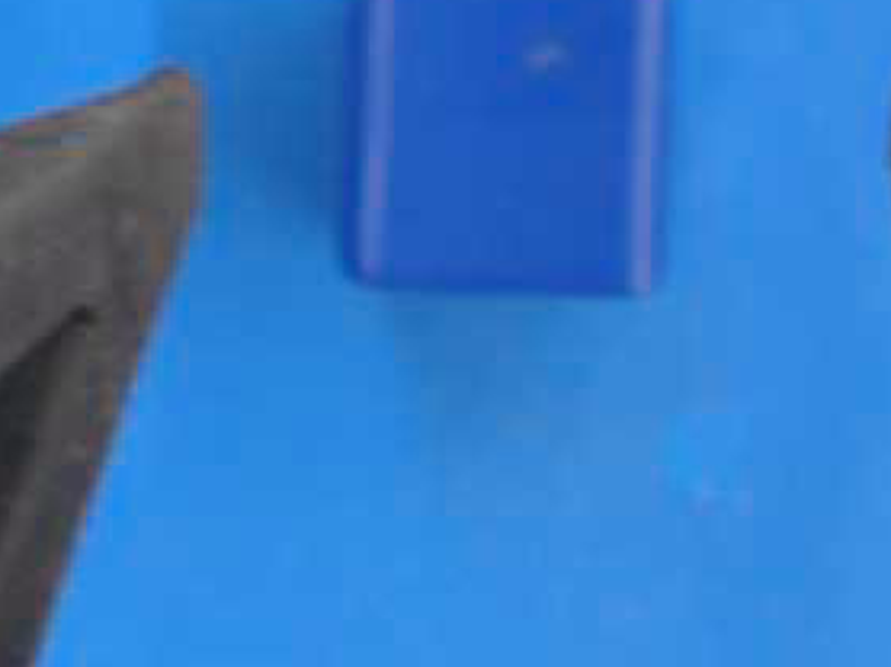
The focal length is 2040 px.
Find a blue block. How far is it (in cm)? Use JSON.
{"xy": [501, 84], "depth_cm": 25.6}
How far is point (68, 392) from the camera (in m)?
0.140
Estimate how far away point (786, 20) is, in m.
0.300
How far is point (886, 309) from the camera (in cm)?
29.9
